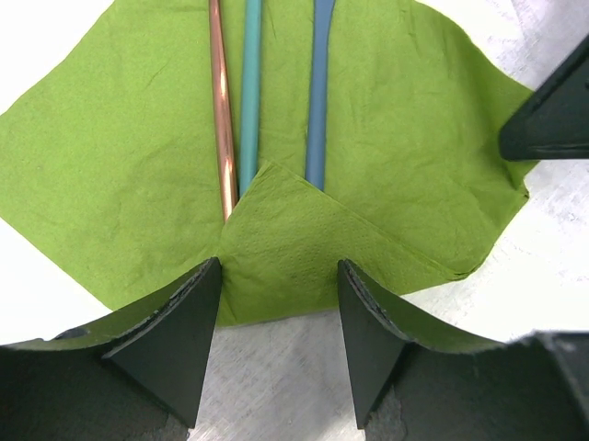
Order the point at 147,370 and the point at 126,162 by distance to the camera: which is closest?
the point at 147,370

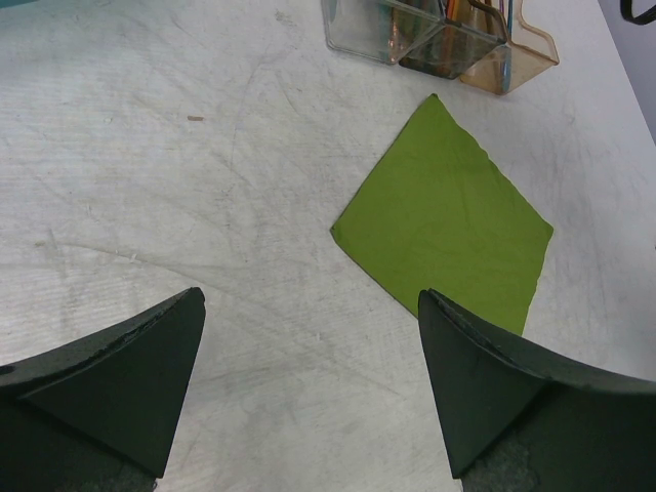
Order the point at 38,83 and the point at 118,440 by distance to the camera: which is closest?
the point at 118,440

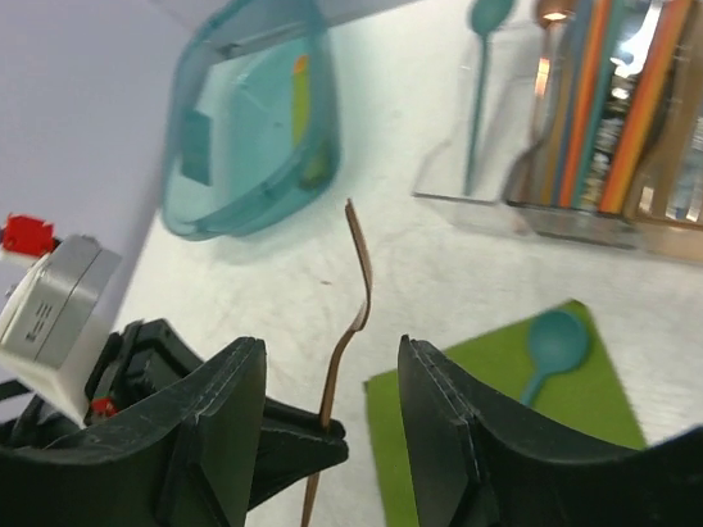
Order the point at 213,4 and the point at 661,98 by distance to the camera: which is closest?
the point at 661,98

